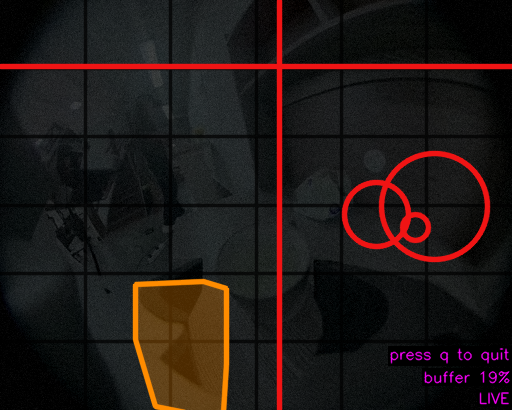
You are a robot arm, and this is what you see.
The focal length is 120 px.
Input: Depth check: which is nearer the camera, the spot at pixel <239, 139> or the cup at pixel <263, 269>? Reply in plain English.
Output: Between the spot at pixel <239, 139> and the cup at pixel <263, 269>, the one more in the foreground is the cup at pixel <263, 269>.
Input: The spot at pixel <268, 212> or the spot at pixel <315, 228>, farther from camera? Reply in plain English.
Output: Of the two, the spot at pixel <268, 212> and the spot at pixel <315, 228>, the farther is the spot at pixel <268, 212>.
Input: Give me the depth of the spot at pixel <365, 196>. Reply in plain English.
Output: The spot at pixel <365, 196> appears at a camera distance of 24.4 centimetres.
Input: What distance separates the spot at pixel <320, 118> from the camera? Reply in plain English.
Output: Seen from the camera, the spot at pixel <320, 118> lies at a depth of 26.6 centimetres.
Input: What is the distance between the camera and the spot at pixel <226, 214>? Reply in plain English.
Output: Measured from the camera, the spot at pixel <226, 214> is 37.0 centimetres away.
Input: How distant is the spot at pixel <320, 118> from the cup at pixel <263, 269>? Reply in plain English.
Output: The actual distance between the cup at pixel <263, 269> and the spot at pixel <320, 118> is close to 37.3 centimetres.
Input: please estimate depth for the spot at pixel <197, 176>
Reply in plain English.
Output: From the lens, the spot at pixel <197, 176> is about 127.2 centimetres away.
